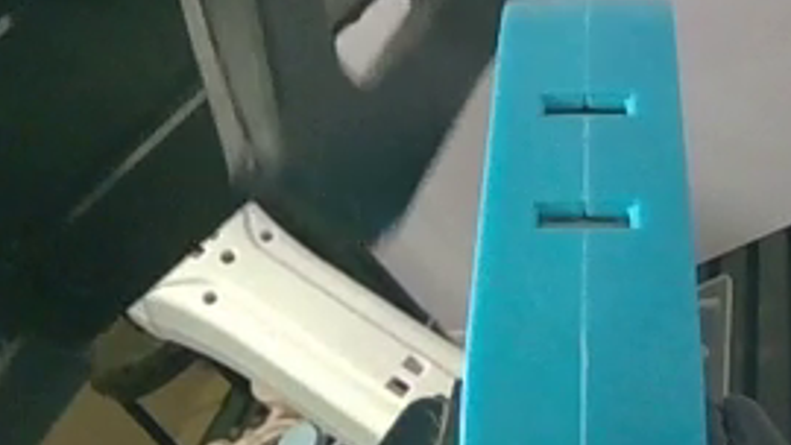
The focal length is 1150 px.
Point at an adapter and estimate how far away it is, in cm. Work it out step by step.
Pixel: (578, 317)
Endpoints: (464, 376), (701, 376)
Apparent size = 701 - 464 = 237 px
Physical size ~ 1.6 cm
Depth = focal length * physical size / apparent size = 1150 * 1.6 / 237 = 7.8 cm
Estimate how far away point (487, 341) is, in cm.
8.0
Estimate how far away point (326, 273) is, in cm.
47.3
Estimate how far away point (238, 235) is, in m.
0.471
